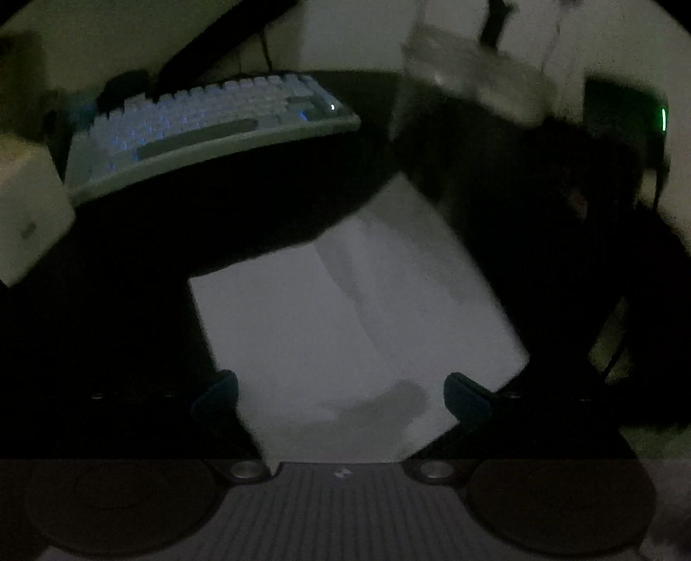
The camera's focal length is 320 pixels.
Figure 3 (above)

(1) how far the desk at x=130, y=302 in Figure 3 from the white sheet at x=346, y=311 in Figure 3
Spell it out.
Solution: fourteen centimetres
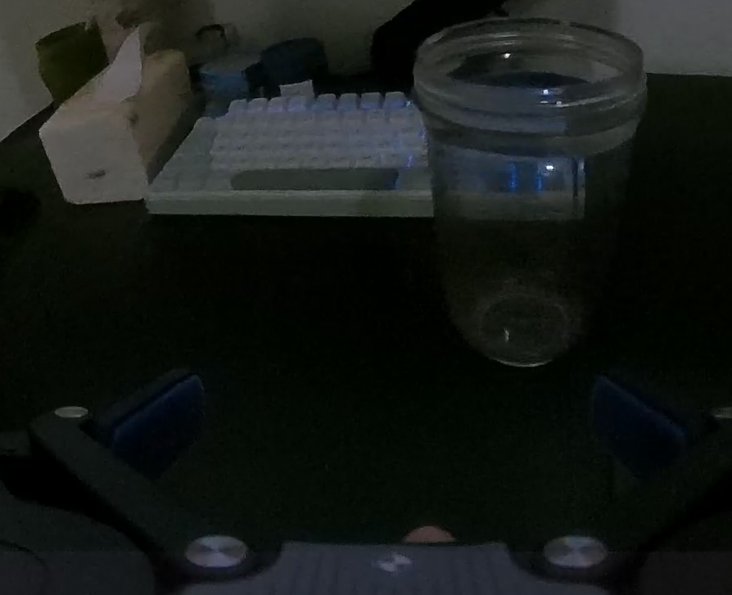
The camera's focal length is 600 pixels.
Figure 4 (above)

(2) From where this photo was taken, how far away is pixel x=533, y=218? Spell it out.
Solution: twenty-three centimetres
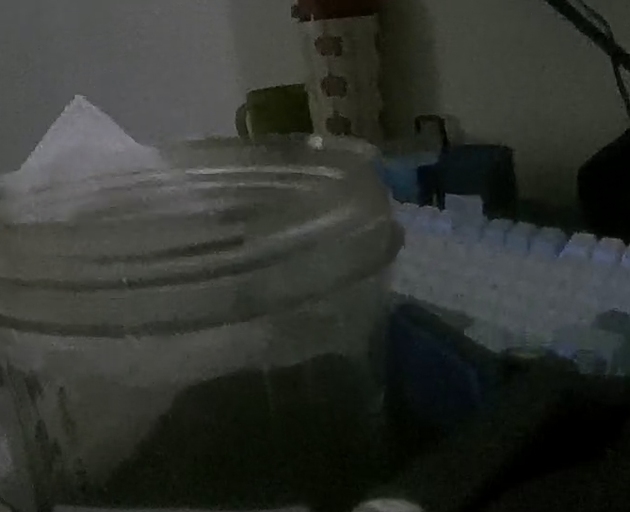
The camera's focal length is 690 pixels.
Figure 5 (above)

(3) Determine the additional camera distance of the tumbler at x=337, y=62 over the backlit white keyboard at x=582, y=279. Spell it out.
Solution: twenty-nine centimetres
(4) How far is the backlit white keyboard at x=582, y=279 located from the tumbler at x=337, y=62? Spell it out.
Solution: thirty-seven centimetres
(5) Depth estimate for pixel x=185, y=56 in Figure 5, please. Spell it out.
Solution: ninety-nine centimetres
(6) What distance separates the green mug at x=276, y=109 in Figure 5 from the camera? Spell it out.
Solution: seventy-four centimetres
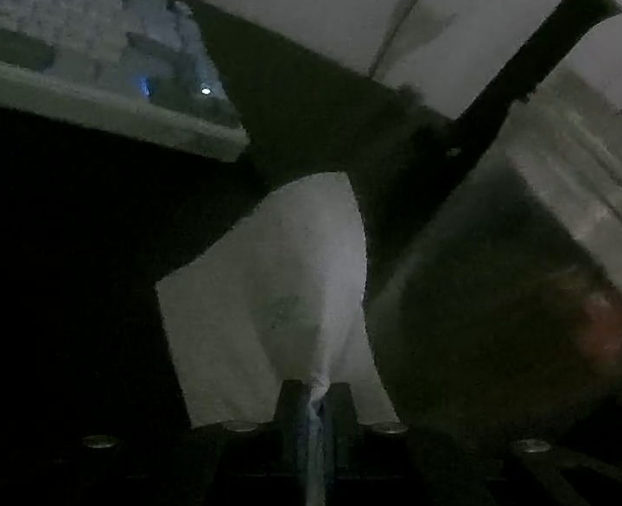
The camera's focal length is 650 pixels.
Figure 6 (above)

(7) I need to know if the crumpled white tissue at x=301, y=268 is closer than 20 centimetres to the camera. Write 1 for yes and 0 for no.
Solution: 1
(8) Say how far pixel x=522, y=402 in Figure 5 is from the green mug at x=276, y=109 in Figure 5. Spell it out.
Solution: sixty-eight centimetres
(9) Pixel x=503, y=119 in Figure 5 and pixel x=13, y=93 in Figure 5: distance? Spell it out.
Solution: one hundred eight centimetres
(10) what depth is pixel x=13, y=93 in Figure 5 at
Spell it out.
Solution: one hundred thirty-two centimetres
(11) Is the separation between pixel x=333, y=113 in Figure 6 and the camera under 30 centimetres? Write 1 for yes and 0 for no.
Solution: 0
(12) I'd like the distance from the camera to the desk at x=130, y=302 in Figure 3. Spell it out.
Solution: seventeen centimetres
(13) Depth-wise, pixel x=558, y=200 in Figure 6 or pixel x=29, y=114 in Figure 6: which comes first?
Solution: pixel x=558, y=200 in Figure 6
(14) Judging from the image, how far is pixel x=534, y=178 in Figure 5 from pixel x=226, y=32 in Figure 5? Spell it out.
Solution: forty-eight centimetres
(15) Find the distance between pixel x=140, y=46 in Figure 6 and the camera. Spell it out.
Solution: thirty-two centimetres
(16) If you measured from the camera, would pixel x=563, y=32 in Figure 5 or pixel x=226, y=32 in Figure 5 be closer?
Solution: pixel x=563, y=32 in Figure 5
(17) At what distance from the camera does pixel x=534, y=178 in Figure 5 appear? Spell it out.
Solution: sixty centimetres
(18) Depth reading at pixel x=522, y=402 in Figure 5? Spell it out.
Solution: nine centimetres
